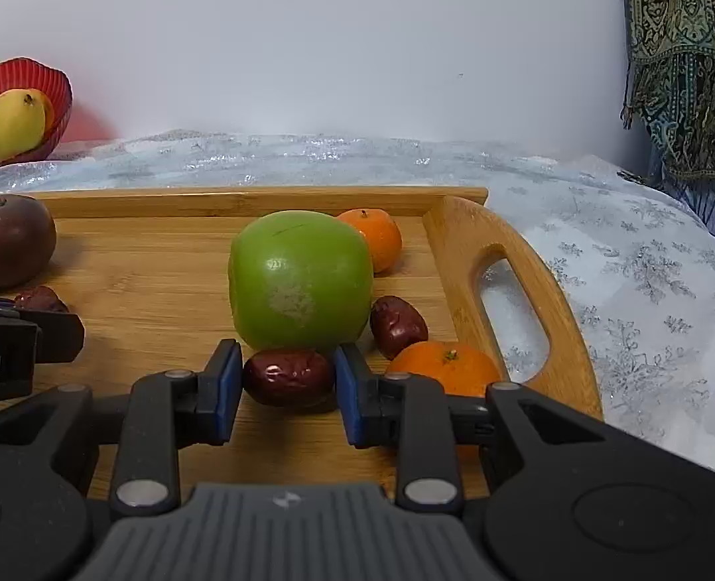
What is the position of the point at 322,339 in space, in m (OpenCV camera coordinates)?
(-0.011, 0.017, 0.166)

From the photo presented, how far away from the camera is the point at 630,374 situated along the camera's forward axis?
7.97 inches

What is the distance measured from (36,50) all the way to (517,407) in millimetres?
718

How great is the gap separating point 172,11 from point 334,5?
7.94 inches

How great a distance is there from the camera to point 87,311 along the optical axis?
21.6cm

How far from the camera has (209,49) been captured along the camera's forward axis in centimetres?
53.4

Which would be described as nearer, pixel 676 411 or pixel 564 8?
pixel 676 411

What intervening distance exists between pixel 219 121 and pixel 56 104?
21.2 centimetres

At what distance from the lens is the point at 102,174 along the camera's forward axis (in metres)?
0.390

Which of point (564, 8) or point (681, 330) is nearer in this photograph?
point (681, 330)

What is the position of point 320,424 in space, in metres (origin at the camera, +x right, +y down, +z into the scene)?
(-0.012, 0.048, 0.171)

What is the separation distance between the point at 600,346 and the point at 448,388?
4.63 inches

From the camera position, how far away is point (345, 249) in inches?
6.67

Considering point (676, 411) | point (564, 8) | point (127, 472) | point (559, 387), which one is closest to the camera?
point (127, 472)

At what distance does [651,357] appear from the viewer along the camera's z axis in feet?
0.693

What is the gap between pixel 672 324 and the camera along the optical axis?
9.25 inches

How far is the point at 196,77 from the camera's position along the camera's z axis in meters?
0.553
